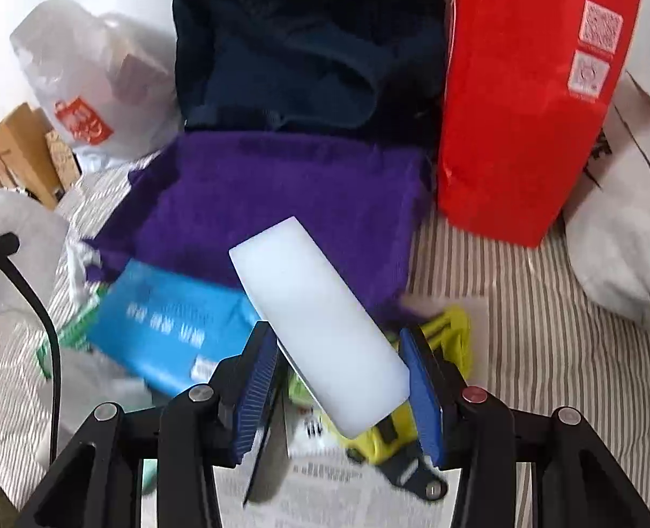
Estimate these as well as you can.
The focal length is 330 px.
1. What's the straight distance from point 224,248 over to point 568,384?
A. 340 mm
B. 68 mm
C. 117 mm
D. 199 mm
A
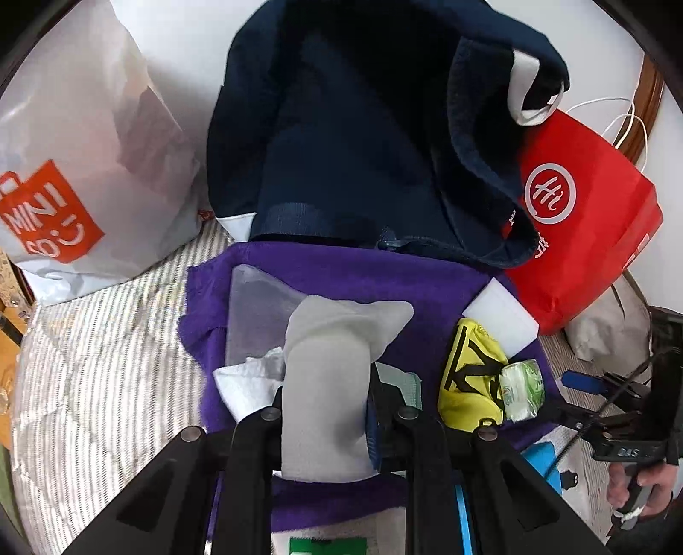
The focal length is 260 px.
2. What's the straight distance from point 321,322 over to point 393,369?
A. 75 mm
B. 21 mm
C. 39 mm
A
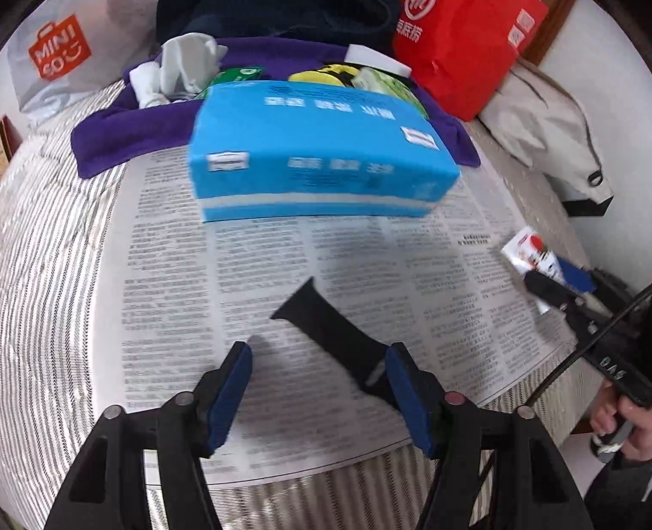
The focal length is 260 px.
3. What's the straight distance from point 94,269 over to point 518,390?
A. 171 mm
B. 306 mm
B
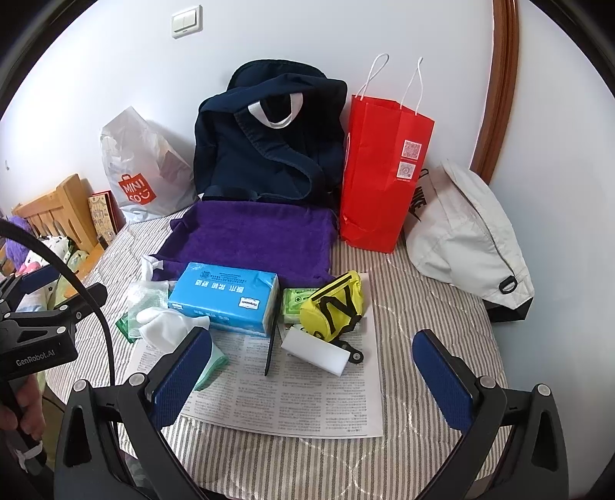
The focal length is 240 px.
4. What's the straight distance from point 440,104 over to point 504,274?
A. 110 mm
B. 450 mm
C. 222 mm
B
